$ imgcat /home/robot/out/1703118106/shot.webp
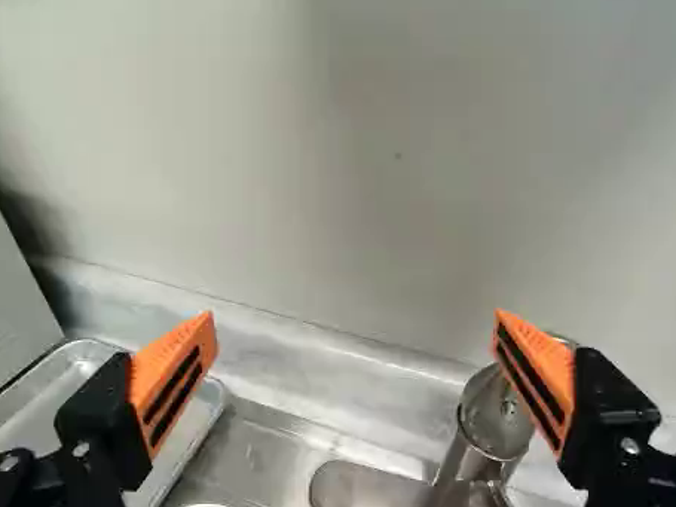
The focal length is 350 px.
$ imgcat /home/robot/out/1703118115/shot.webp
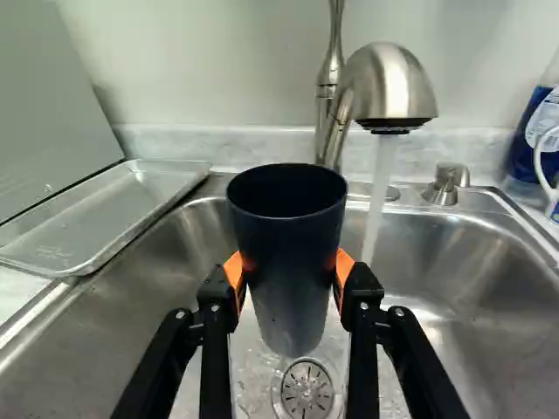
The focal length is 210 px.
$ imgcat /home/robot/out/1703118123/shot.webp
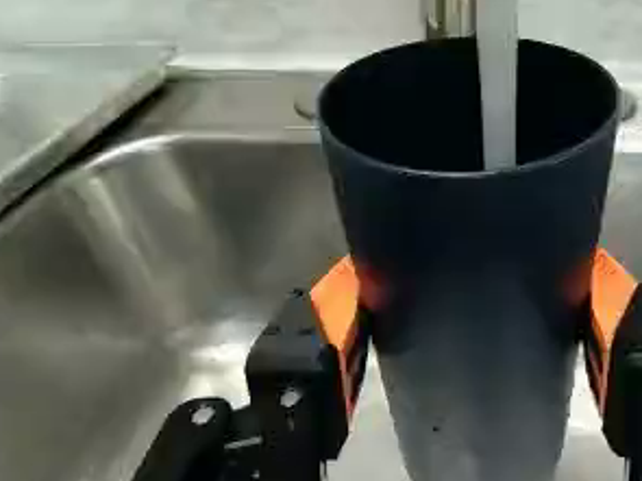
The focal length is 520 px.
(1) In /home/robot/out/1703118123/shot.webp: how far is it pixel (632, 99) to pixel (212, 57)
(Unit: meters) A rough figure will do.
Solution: Approximately 0.38 metres.
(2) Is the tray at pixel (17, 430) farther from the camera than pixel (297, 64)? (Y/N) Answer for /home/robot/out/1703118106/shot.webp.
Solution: Y.
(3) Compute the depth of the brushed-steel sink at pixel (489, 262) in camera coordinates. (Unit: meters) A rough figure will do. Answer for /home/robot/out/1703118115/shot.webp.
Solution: Approximately 0.30 metres.
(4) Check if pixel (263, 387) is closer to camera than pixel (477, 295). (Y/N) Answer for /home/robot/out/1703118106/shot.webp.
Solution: N.
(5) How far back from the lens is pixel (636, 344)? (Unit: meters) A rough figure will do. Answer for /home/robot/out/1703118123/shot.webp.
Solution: Approximately 0.12 metres.
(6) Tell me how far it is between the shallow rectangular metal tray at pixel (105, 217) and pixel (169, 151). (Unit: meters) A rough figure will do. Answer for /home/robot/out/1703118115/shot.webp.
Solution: Approximately 0.22 metres.
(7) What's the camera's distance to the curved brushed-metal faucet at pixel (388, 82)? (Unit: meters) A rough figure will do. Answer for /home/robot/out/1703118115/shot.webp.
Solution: Approximately 0.13 metres.
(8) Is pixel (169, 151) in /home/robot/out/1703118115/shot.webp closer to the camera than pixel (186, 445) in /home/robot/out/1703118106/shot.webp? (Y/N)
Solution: N.
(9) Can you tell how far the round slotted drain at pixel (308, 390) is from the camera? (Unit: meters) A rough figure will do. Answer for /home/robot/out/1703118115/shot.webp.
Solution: Approximately 0.34 metres.
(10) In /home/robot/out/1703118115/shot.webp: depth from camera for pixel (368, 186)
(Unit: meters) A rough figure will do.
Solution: Approximately 0.40 metres.
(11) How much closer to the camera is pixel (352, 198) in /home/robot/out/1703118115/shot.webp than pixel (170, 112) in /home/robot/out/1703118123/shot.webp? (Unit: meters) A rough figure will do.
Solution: 0.09 metres.
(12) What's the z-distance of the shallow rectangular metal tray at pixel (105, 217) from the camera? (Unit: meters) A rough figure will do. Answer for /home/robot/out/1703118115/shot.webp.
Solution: Approximately 0.36 metres.
